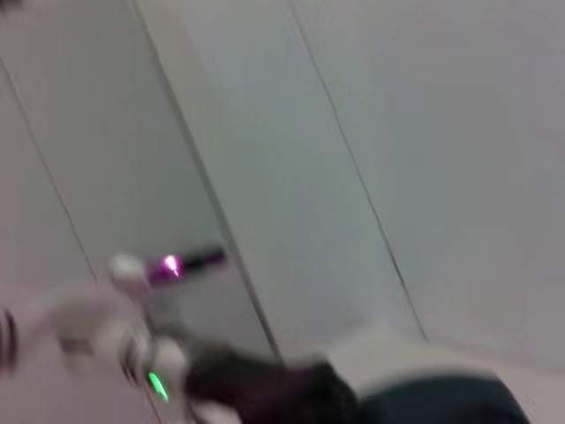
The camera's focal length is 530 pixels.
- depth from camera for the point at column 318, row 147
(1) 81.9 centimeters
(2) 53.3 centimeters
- 1
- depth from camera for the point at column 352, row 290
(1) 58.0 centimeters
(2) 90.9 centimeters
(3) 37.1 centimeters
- 2
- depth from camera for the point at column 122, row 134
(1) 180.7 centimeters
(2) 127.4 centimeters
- 2
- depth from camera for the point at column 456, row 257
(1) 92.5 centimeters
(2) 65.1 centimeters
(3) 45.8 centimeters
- 2
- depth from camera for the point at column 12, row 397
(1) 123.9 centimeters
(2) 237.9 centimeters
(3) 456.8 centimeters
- 1
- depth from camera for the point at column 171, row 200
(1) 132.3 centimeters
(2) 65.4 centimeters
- 1
